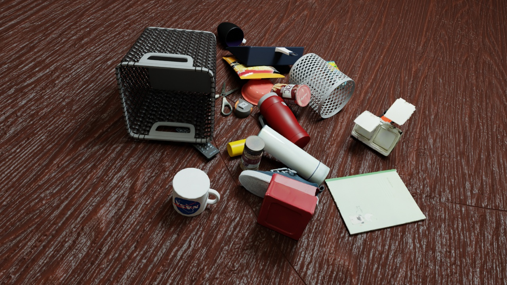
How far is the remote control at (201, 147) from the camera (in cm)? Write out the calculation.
Opposite edges: (179, 127), (213, 157)
Physical size across the view ≈ 13.6 cm
Size in the image = √((213 − 179)² + (157 − 127)²) = 45 px
Focal length ≈ 360 px
Distance from the camera = focal length × physical size / size in the image = 360 × 13.6 / 45 = 108.8 cm
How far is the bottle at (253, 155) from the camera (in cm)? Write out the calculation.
Opposite edges: (257, 135), (248, 169)
Physical size across the view ≈ 10.0 cm
Size in the image = √((257 − 248)² + (169 − 135)²) = 35 px
Distance from the camera = focal length × physical size / size in the image = 360 × 10.0 / 35 = 102.9 cm
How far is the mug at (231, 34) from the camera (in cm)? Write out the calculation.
Opposite edges: (217, 34), (243, 34)
Physical size across the view ≈ 10.3 cm
Size in the image = 243 − 217 = 26 px
Distance from the camera = focal length × physical size / size in the image = 360 × 10.3 / 26 = 142.6 cm
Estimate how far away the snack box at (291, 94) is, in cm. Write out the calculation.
Opposite edges: (273, 85), (309, 101)
Physical size across the view ≈ 13.3 cm
Size in the image = √((309 − 273)² + (101 − 85)²) = 39 px
Distance from the camera = focal length × physical size / size in the image = 360 × 13.3 / 39 = 122.8 cm
